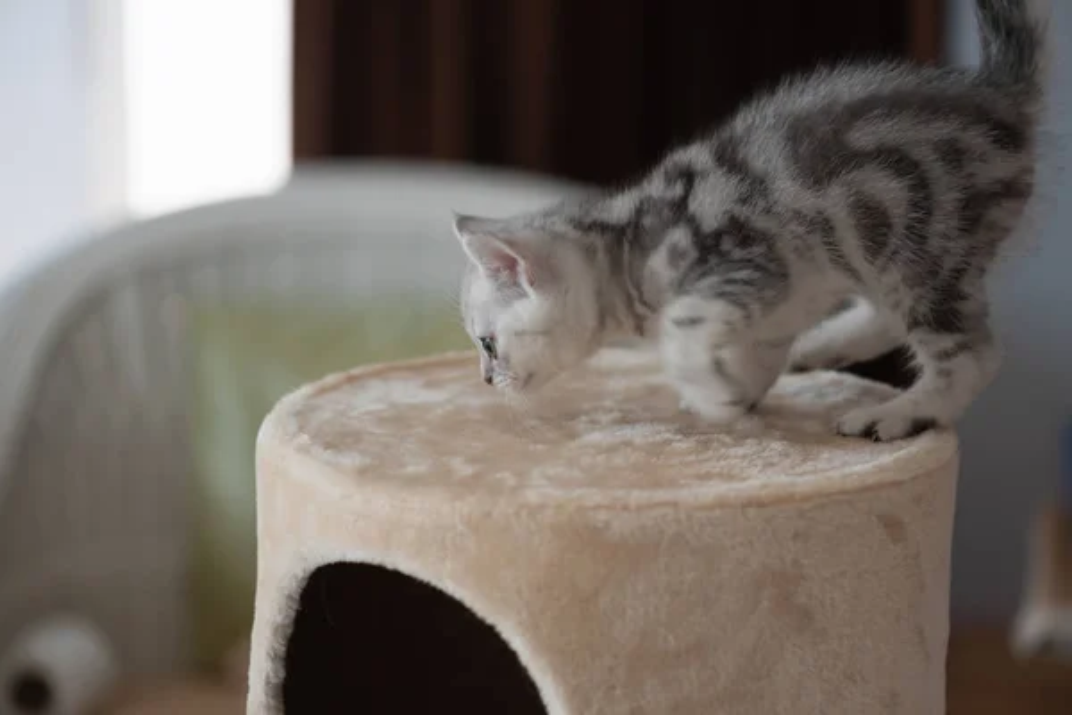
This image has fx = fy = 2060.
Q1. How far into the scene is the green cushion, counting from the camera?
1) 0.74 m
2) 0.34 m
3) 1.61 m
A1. 3

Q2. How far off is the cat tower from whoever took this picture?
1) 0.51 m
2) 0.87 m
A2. 2

